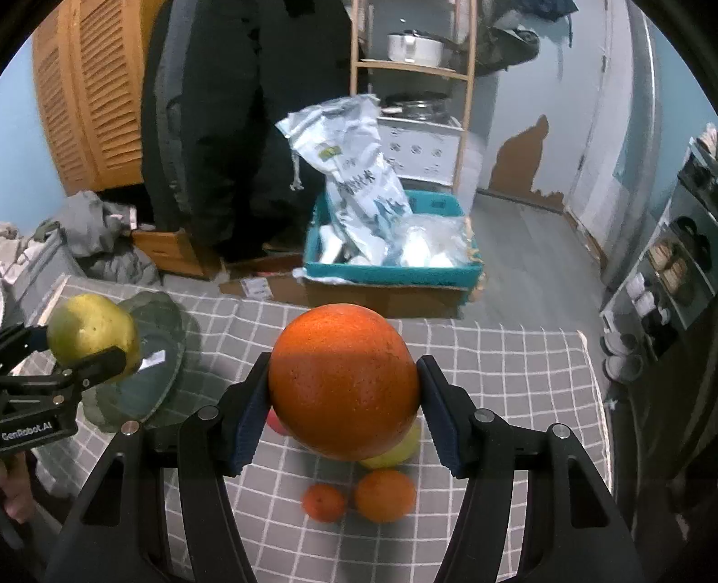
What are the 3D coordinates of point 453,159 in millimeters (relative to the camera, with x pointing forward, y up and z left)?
(632, 337, -246)

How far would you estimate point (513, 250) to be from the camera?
1.15 meters

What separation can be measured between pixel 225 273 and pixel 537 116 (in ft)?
5.63

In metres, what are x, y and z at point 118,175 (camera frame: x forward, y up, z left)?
(0.604, 0.386, 0.786)

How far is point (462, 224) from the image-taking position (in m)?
0.46

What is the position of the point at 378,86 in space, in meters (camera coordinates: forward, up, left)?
(0.749, 0.680, -0.072)

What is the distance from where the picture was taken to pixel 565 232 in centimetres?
130.1

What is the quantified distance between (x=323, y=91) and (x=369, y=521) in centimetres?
76.2

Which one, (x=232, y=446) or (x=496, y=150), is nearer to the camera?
(x=232, y=446)

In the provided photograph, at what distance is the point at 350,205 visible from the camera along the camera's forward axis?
0.54 metres

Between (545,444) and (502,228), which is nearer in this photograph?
(545,444)

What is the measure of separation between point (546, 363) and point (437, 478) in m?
0.24

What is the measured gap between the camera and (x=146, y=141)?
0.46 metres

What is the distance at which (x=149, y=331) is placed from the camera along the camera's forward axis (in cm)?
37.4

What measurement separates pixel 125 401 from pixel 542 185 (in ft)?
6.56

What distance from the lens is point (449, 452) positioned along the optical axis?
0.07 metres

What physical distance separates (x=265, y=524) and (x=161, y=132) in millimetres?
733

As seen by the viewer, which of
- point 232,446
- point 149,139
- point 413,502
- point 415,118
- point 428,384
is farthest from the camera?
point 415,118

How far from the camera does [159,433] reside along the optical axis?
0.06 m

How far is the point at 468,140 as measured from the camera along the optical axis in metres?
0.87

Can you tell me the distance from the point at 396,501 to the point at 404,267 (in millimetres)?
386

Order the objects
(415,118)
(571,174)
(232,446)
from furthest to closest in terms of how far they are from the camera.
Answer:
(571,174)
(415,118)
(232,446)

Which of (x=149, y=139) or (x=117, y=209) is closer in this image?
(x=149, y=139)
